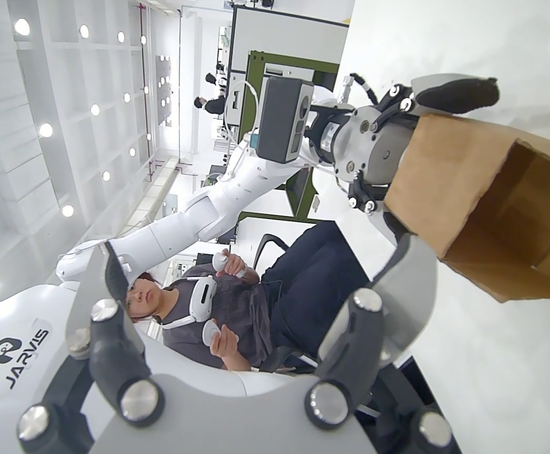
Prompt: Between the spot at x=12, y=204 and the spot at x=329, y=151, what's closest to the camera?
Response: spot at x=329, y=151

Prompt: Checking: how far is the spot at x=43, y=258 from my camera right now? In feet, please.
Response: 12.8

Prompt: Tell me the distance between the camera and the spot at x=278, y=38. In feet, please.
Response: 4.8

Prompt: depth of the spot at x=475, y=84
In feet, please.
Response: 0.5

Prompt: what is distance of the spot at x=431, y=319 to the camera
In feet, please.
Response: 0.9

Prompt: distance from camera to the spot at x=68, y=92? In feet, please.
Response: 13.6

